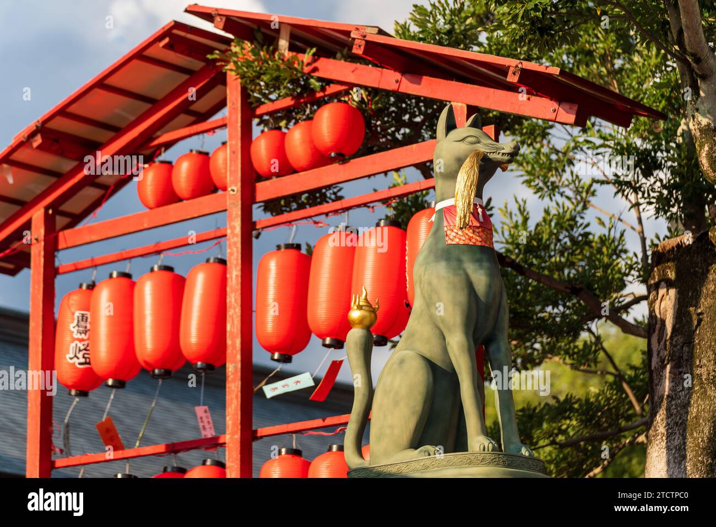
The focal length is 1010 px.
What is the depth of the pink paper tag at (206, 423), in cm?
886.7
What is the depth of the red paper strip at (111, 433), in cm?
914.1
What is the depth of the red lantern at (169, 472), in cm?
862.5
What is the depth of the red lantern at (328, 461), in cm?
768.8
